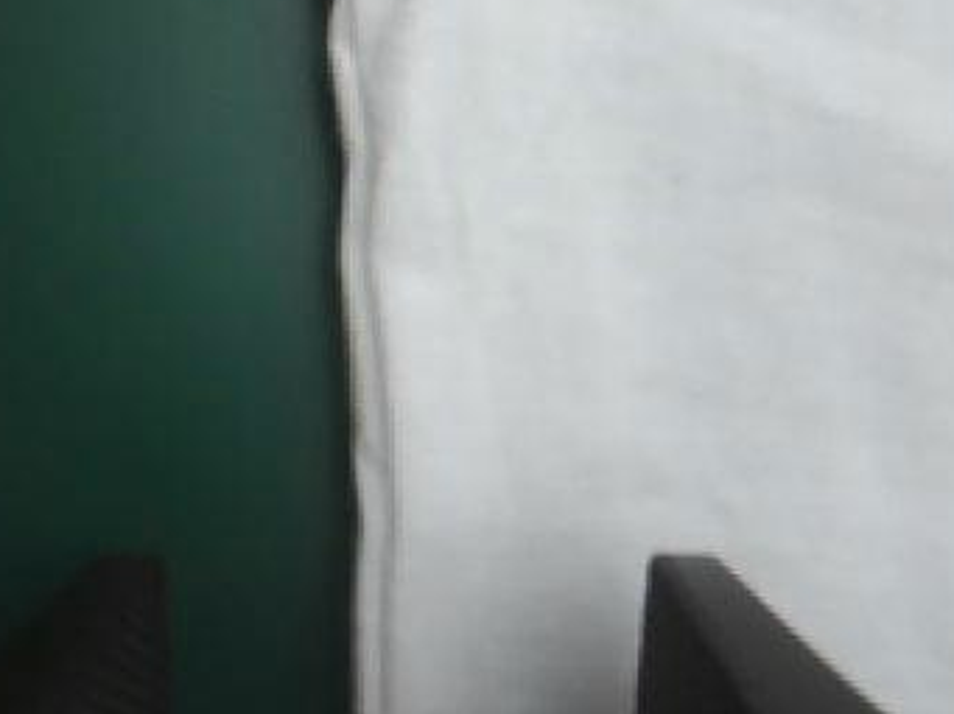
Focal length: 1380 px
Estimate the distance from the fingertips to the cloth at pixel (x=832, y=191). Around 5.8 cm, I'd say.
